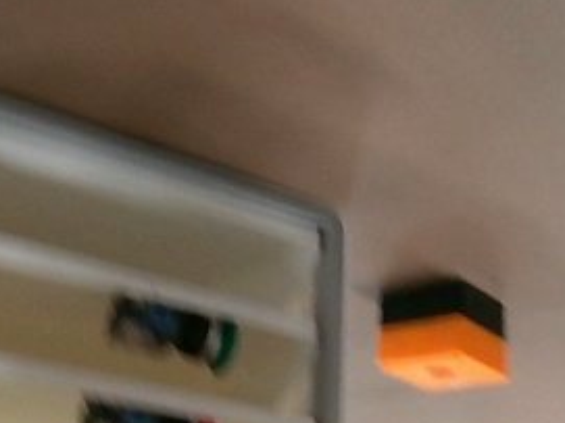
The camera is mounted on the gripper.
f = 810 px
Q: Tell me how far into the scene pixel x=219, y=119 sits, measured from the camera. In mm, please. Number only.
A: 474
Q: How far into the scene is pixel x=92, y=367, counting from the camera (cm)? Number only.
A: 48.6
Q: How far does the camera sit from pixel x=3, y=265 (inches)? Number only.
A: 17.4
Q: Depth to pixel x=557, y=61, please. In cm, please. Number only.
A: 41.4
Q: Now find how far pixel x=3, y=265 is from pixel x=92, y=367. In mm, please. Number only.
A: 89
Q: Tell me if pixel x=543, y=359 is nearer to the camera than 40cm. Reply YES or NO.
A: NO
